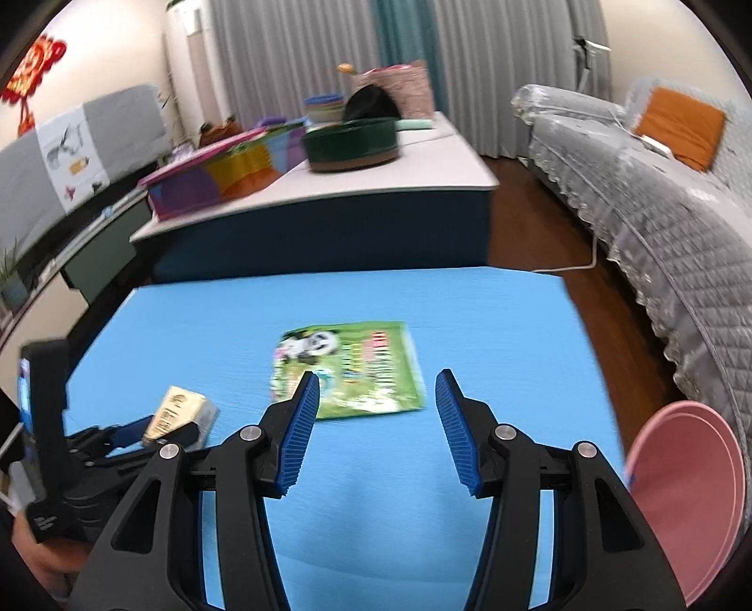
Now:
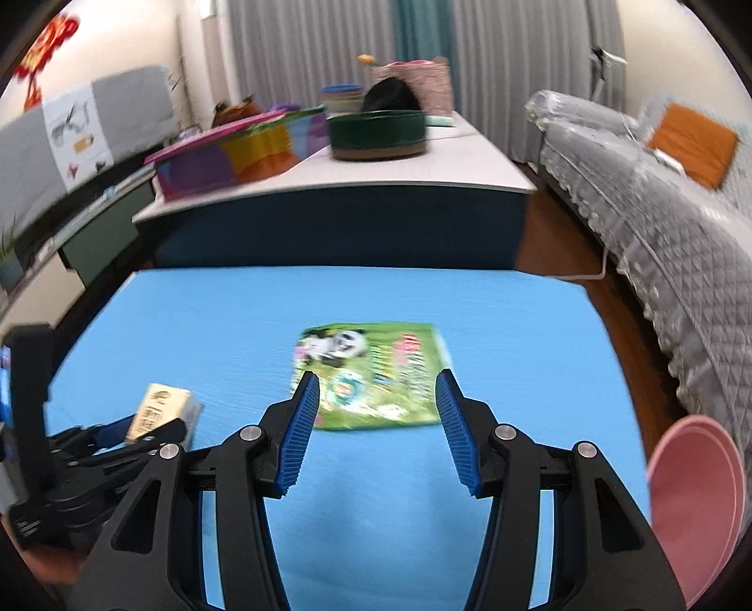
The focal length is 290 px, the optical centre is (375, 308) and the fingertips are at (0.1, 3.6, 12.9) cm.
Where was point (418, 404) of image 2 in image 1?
[385, 396]
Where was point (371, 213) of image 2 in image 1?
[345, 221]
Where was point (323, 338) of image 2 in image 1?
[300, 339]
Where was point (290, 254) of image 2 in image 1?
[275, 264]
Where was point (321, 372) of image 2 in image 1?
[298, 370]
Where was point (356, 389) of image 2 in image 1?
[327, 383]
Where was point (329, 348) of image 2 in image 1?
[305, 348]
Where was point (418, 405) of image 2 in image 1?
[385, 397]
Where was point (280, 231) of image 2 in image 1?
[264, 243]
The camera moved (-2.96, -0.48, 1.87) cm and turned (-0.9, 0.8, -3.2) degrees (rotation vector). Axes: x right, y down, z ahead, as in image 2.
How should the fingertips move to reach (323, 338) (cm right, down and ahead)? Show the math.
Match in image 1: (300, 339)
Lens distortion: small
With the camera's turn undone = (300, 339) rotated by (0.9, -0.8, 3.2) degrees = (294, 330)
Shift in x = 294 - 323 = -29 px
Pixels from centre = 294 - 375 = -81 px
Depth = (focal length × move right - pixels from centre × move ahead) / shift = (290 × (-2.96) - (-81) × 1.87) / (-29) = (-858.4 - (-151.47)) / (-29) = -706.93 / (-29) = 24.4 cm
Right of the camera = (x - centre x) × depth / focal length = (323 - 375) × 24.4 / 290 = -4.4 cm
Down from the camera = (y - centre y) × depth / focal length = (338 - 308) × 24.4 / 290 = 2.5 cm
From the fingertips = (right, down, depth) - fingertips = (-4.4, 2.5, 24.4) - (0.1, 3.6, 12.9) = (-4.5, -1.1, 11.5) cm
Between the fingers? no
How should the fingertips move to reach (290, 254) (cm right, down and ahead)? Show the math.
Match in image 1: (275, 264)
Lens distortion: too large to triangulate
Estimated depth ≈ 34.2 cm
Right of the camera ≈ -10.5 cm
Down from the camera ≈ -6.7 cm
From the fingertips = (right, down, depth) - fingertips = (-10.5, -6.7, 34.2) - (0.1, 3.6, 12.9) = (-10.6, -10.3, 21.3) cm
Between the fingers? no
